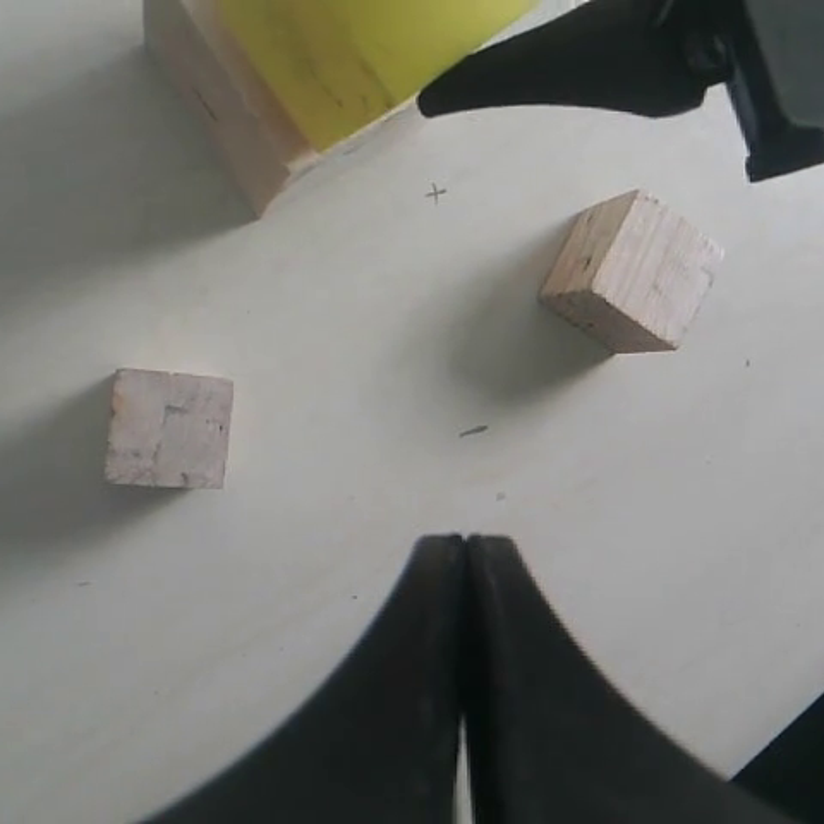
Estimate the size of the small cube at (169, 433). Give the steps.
True size ≈ 3.9 cm
Edge pixels: (164, 487), (175, 374)
Size in the image = √((175 - 164)² + (487 - 374)²) = 114 px
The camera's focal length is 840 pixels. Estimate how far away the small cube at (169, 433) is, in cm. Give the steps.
Depth = focal length · true size / size in the image = 840 · 3.9 / 114 = 28.7 cm
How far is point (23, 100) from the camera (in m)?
0.312
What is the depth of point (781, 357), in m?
0.430
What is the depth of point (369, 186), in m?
0.356
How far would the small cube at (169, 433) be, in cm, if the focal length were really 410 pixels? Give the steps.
Depth = focal length · true size / size in the image = 410 · 3.9 / 114 = 14.0 cm
